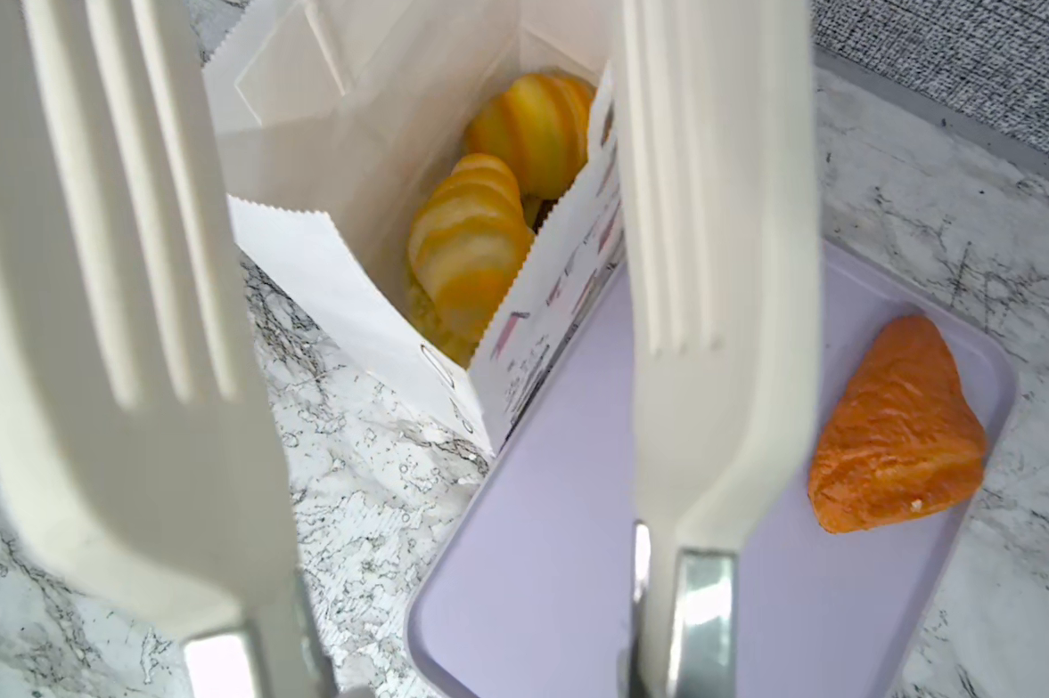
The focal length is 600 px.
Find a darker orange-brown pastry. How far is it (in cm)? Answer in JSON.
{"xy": [903, 445], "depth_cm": 36.0}
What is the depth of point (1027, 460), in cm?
39.9
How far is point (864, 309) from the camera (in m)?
0.423
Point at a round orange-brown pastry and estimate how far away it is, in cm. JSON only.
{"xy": [528, 126], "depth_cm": 34.2}
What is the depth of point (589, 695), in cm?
37.1
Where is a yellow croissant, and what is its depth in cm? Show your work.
Pixel: (470, 241)
Edges: (432, 303), (509, 170)
Span in the image = sqrt((509 - 432)^2 + (303 - 170)^2) = 154 px
True span ≈ 7.7 cm
Distance = focal length * true span / span in the image = 600 * 7.7 / 154 = 30.0 cm
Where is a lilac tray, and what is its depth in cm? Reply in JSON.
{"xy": [517, 616], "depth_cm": 38.3}
